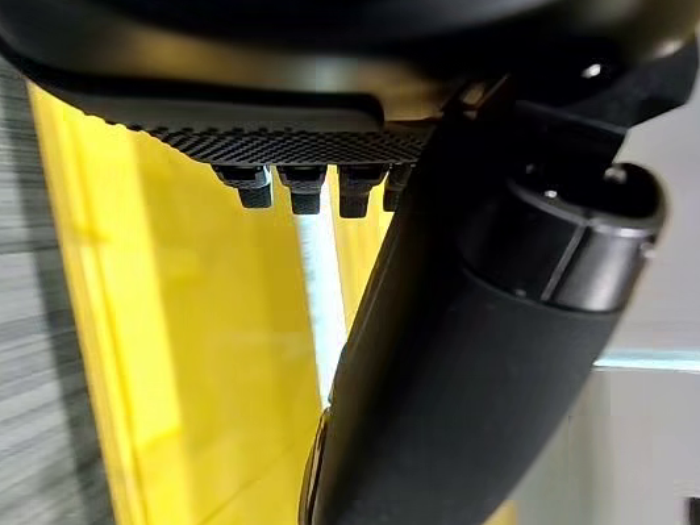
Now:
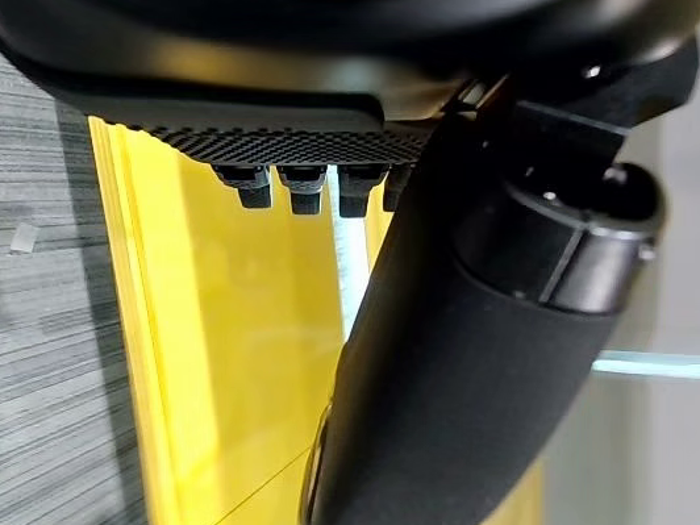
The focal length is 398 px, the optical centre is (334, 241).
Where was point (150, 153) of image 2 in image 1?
[106, 148]
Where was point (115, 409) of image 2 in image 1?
[74, 423]
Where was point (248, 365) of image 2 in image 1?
[216, 368]
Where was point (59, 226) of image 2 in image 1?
[7, 229]
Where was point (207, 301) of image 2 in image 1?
[171, 304]
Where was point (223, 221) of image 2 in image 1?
[186, 220]
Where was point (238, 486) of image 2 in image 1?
[209, 494]
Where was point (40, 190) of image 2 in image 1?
out of view
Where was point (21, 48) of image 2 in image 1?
on the gripper
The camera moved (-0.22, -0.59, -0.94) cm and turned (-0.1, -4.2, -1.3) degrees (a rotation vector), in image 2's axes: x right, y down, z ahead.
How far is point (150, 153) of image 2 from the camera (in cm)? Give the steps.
Match in image 1: (106, 148)
Lens distortion: small
Without the rotation = (106, 148) rotated by (0.1, 4.2, 1.3) degrees = (145, 146)
Parallax in y = 146 - 153 = -7 px, too small to triangulate
Depth ≈ 56.0 cm
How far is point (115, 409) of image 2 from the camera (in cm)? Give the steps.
Match in image 1: (74, 423)
Lens distortion: small
Without the rotation = (74, 423) rotated by (0.1, 4.2, 1.3) degrees = (110, 409)
Parallax in x = 110 - 115 = -5 px, too small to triangulate
Depth ≈ 68.8 cm
